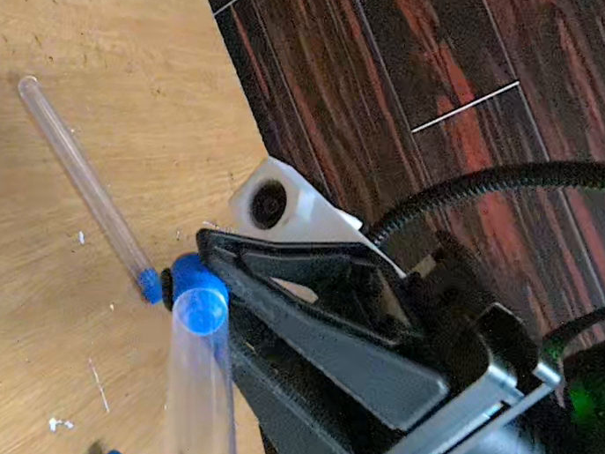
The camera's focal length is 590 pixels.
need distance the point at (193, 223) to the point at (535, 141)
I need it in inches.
Close to 14.7 inches.
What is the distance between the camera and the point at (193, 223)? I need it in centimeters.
49.2 centimeters or so.
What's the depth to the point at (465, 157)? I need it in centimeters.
68.1 centimeters from the camera.
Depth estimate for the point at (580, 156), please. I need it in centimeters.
That's 65.6 centimeters.
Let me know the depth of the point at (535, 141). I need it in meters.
0.664 meters or so.
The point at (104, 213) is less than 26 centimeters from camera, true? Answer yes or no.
no
